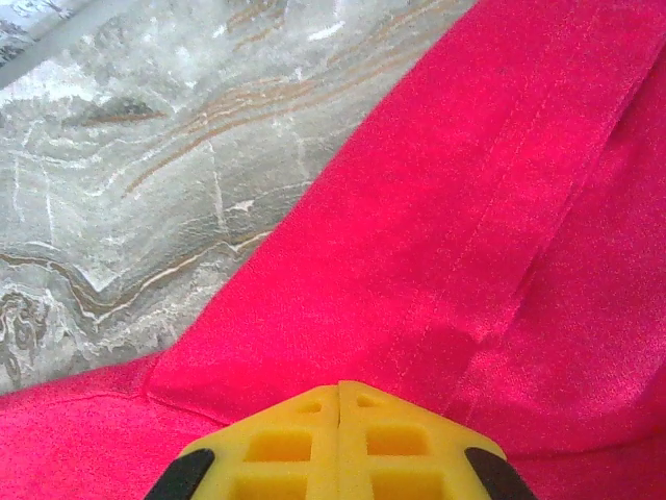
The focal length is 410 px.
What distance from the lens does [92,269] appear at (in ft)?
0.627

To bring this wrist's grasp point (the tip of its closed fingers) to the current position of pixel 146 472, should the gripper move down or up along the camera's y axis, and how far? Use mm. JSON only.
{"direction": "down", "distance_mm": 57}

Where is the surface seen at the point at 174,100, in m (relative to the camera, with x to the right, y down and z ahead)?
(-0.069, -0.064, 0.173)

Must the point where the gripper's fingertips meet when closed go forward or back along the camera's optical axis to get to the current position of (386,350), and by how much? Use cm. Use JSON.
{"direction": "forward", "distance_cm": 2.5}

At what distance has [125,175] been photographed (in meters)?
0.184

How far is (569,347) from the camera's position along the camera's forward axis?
10.5 centimetres

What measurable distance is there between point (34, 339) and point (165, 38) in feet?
0.535

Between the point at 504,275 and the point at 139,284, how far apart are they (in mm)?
149

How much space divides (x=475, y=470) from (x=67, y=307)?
20.6 centimetres

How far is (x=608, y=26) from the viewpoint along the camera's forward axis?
0.348ft

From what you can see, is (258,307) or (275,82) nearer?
(258,307)

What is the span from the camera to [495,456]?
0.061 metres

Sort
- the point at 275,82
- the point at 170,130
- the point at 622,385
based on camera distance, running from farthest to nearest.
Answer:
1. the point at 170,130
2. the point at 275,82
3. the point at 622,385

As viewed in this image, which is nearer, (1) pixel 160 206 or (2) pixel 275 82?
(2) pixel 275 82

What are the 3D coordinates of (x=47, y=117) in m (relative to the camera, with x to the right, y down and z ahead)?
(-0.148, -0.069, 0.207)

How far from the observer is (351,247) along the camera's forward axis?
123 millimetres

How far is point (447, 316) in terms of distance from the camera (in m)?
0.114

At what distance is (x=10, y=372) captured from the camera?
214 millimetres

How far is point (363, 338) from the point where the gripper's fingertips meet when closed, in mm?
30

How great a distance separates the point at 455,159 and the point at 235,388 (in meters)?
0.099

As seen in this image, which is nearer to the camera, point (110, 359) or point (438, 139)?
point (438, 139)

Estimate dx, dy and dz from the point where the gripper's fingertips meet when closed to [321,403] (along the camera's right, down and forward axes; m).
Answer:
(-0.004, -0.005, -0.012)

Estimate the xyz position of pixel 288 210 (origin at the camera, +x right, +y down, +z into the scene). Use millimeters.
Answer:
(-17, -15, 150)

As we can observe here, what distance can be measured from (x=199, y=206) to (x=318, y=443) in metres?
0.124

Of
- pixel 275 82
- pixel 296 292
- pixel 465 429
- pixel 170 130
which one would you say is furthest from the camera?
pixel 170 130

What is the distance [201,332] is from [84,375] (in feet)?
0.261

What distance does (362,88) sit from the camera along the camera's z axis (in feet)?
0.458
